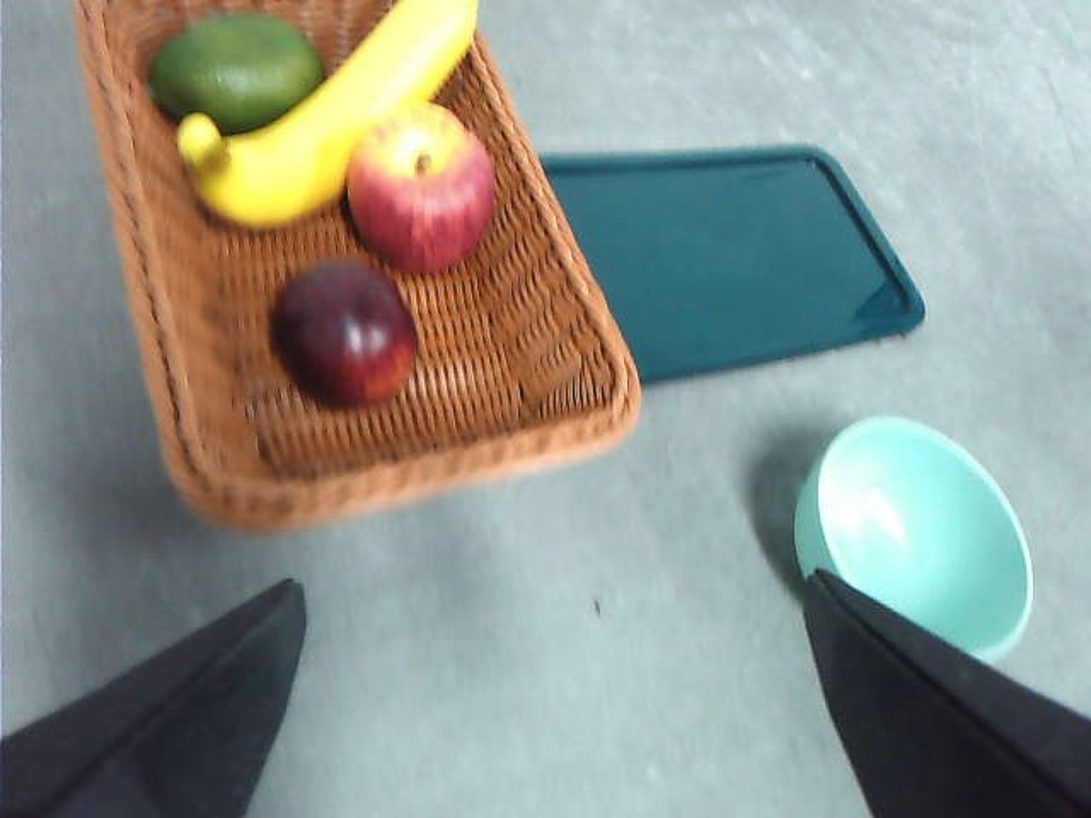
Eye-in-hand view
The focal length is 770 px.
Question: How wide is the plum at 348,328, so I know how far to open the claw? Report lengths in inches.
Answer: That'd be about 2.2 inches.

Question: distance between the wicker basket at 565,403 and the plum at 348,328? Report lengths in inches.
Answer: Around 4.2 inches.

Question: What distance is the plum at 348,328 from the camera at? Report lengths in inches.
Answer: It's roughly 12.3 inches from the lens.

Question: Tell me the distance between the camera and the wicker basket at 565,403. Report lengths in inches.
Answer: Looks like 14.5 inches.

